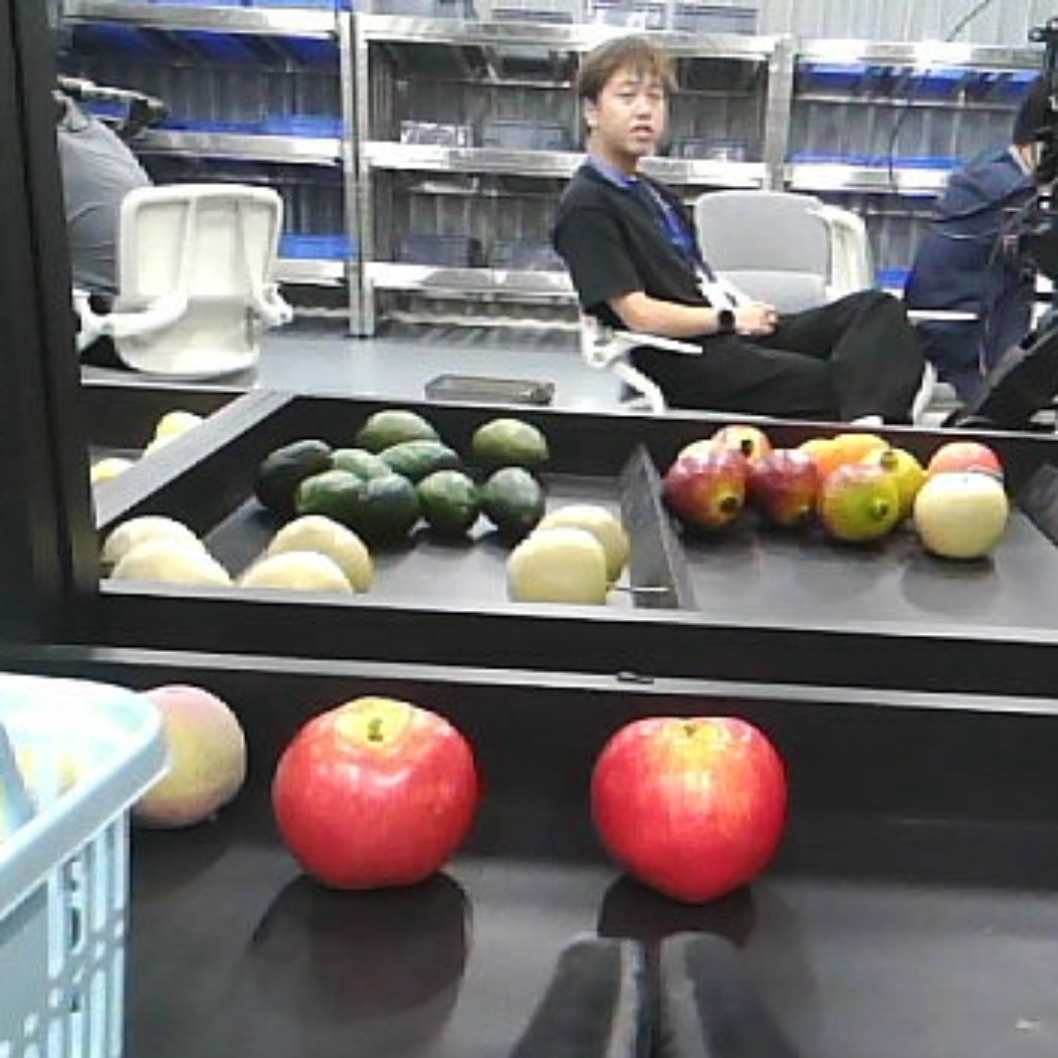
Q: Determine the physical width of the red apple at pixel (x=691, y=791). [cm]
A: Approximately 9.6 centimeters.
